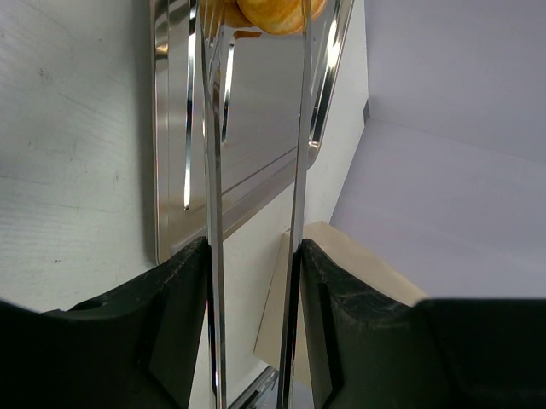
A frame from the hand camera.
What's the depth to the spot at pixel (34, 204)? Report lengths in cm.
Around 14.9cm.
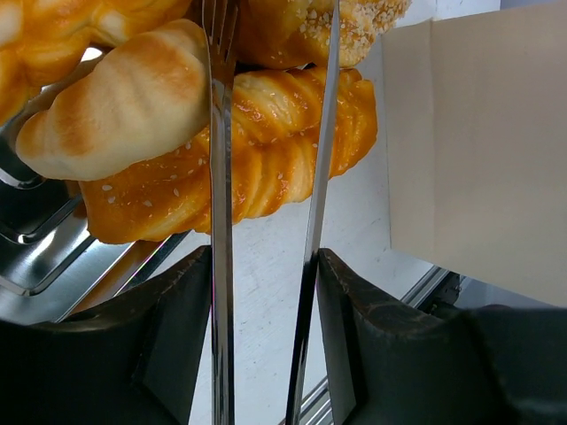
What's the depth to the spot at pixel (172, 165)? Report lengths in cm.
Around 19.6cm.
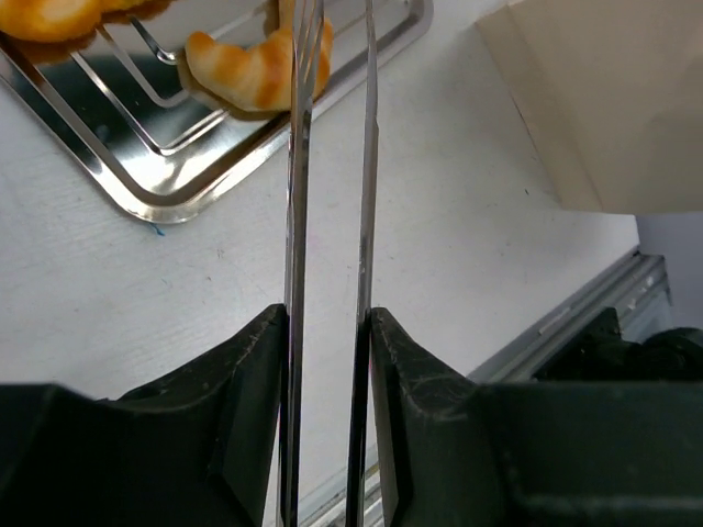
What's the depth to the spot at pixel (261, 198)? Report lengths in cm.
Around 32.0cm.
